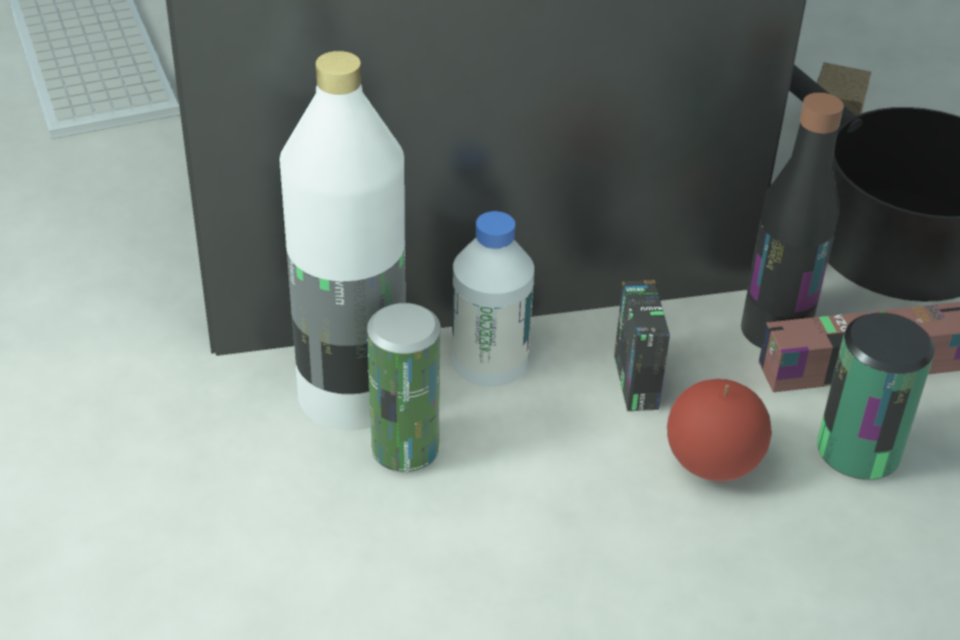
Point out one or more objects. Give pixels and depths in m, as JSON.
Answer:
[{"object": "box", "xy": [641, 345], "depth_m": 1.153}]

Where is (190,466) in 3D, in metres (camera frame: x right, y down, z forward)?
(-0.223, 0.113, 1.144)

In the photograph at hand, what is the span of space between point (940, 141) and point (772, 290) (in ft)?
0.956

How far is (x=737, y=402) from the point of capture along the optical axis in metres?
1.109

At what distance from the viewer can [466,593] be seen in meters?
1.059

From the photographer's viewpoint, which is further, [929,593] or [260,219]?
[260,219]

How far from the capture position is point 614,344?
1.262 m

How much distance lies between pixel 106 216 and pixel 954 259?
76.4 centimetres

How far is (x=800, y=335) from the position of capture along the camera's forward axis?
120.8cm

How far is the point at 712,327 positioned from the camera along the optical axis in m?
1.281

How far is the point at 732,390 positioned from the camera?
111.8 centimetres

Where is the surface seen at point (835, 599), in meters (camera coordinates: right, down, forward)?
(0.255, 0.201, 1.064)

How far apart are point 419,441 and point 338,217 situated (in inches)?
7.54

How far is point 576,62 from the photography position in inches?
44.14

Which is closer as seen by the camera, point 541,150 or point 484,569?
point 484,569

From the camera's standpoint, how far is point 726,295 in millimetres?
1314

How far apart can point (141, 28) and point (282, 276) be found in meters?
0.532

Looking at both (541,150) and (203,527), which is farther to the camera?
(541,150)
